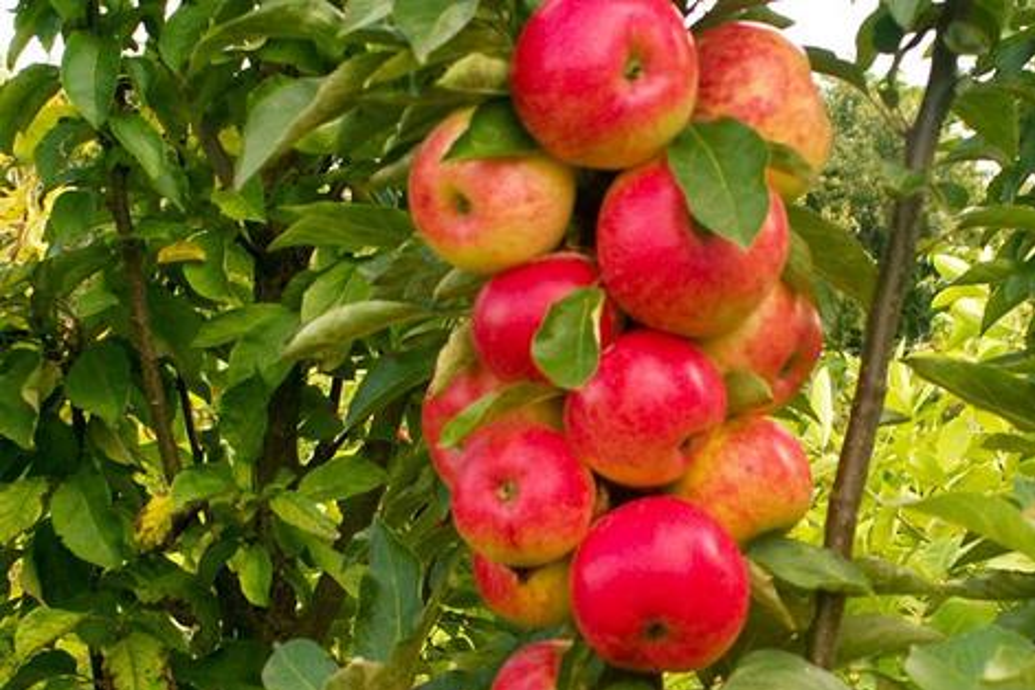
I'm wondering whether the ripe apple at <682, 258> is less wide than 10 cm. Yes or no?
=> Yes.
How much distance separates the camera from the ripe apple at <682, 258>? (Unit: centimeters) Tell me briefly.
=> The camera sees the ripe apple at <682, 258> at a depth of 106.5 cm.
